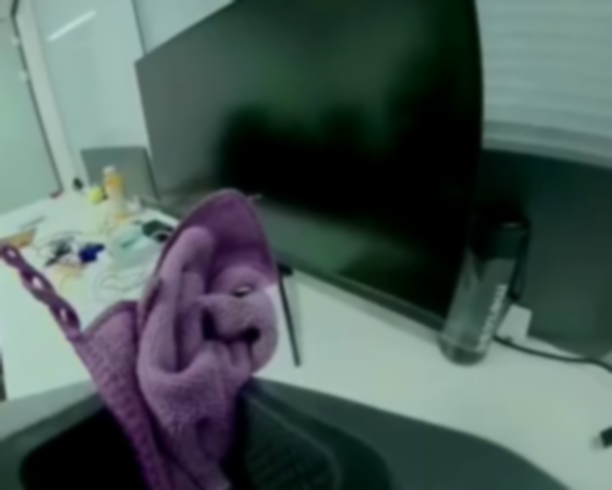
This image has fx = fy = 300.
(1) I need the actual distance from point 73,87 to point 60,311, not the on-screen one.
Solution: About 1.601 m.
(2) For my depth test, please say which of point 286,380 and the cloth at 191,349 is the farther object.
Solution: Point 286,380.
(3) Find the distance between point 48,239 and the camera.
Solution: About 0.772 m.
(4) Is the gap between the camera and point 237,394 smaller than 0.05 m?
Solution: No.
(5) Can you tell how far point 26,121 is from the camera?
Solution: About 1.653 m.
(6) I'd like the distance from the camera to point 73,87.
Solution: About 1.025 m.
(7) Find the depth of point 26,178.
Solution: About 1.777 m.
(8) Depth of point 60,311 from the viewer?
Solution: About 0.070 m.
